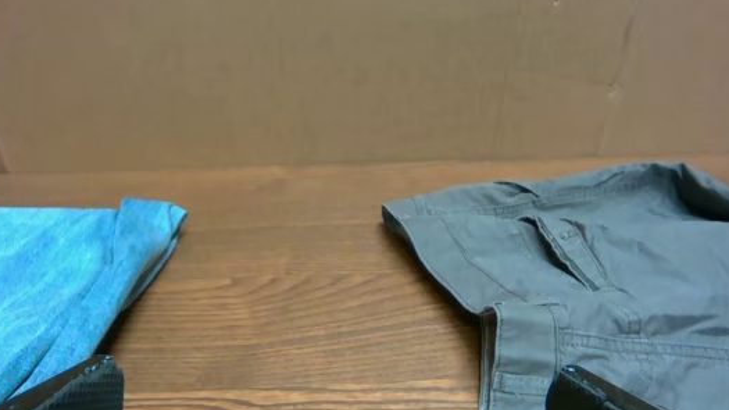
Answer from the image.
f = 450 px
Please report the distance between the fingertips and the blue cloth located at x=18, y=277. No need to be exact. Write numbers in words.
fifteen inches
depth of the grey garment located at x=610, y=264
No need to be exact. Write numbers in words.
fourteen inches
teleop check: sideways distance from claw to the grey garment located at x=610, y=264? No need to be exact. Write numbers in words.
nine inches right
